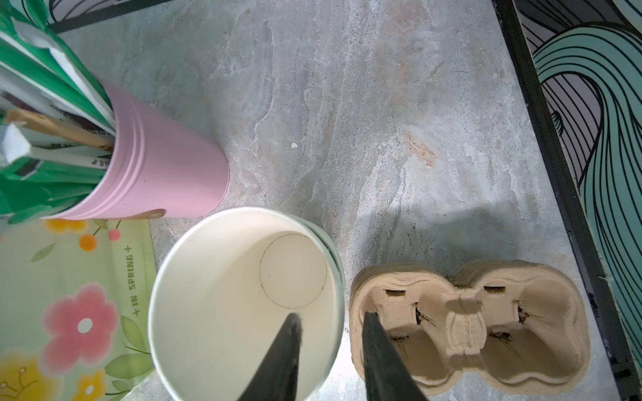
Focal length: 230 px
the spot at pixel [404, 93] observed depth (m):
0.310
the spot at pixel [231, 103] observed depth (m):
0.320
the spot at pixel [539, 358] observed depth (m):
0.217
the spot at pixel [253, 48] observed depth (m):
0.326
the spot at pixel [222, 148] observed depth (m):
0.316
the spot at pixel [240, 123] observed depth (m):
0.317
